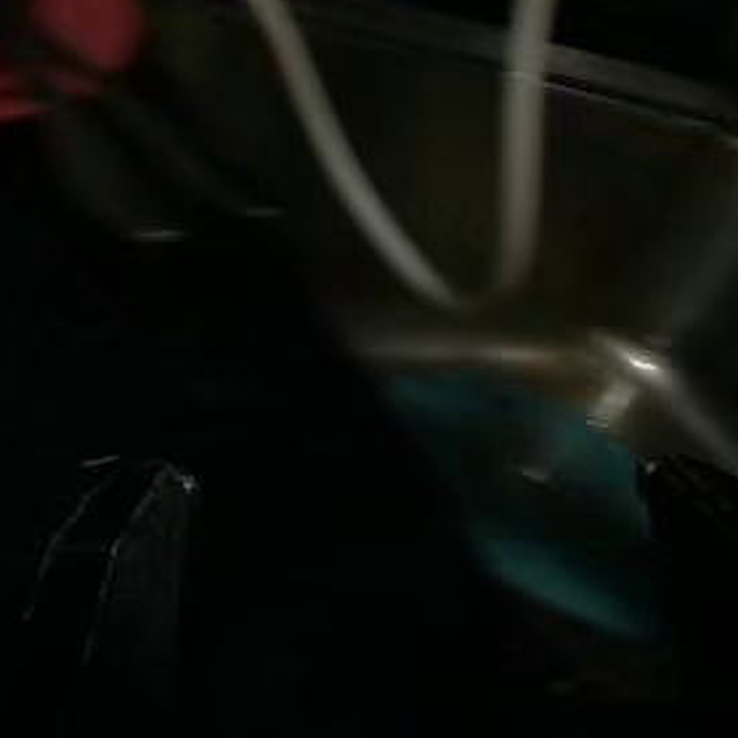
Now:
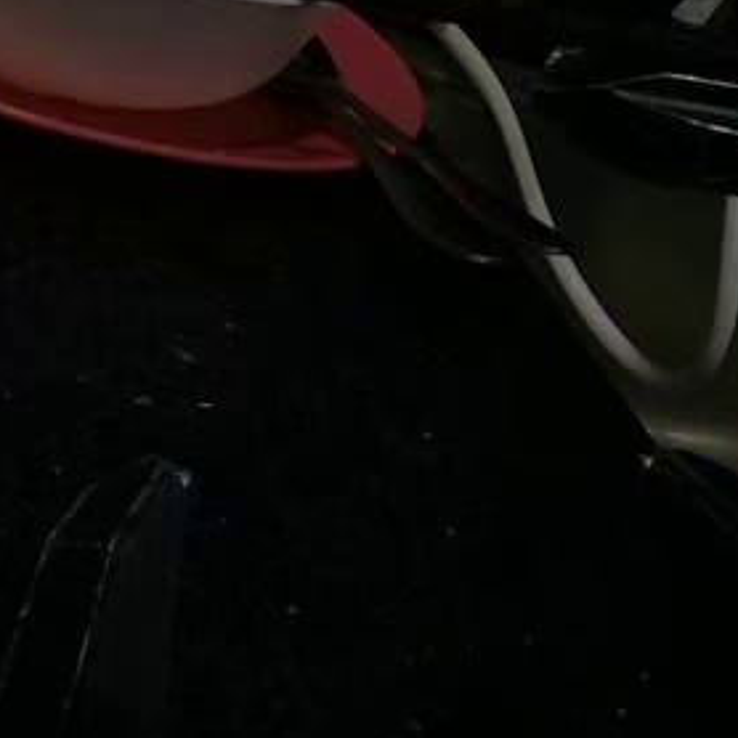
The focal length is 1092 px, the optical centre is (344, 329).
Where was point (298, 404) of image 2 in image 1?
out of view
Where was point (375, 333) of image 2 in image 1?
[50, 341]
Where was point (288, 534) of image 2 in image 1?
out of view
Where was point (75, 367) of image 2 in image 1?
out of view
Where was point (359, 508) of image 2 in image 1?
out of view
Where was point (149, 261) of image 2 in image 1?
out of view
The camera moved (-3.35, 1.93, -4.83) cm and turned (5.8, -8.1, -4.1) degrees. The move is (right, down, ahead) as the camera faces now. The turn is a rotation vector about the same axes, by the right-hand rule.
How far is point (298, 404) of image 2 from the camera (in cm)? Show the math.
Match in image 1: out of view, so can't triangulate
Depth: about 22.1 cm
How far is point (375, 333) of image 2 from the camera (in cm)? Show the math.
Match in image 1: (50, 341)
Lens distortion: small
Without the rotation = (50, 341) rotated by (-5.8, 8.1, 4.1) degrees = (205, 435)
Shift in x = 205 - 375 = -170 px
Pixels from centre = 205 - 344 = -139 px
Depth = (focal length * move right - pixels from centre * move ahead) / shift = (1092 * (-3.35) - (-139) * (-4.83)) / (-170) = (-3658.2 - 671.37) / (-170) = -4329.57 / (-170) = 25.5 cm
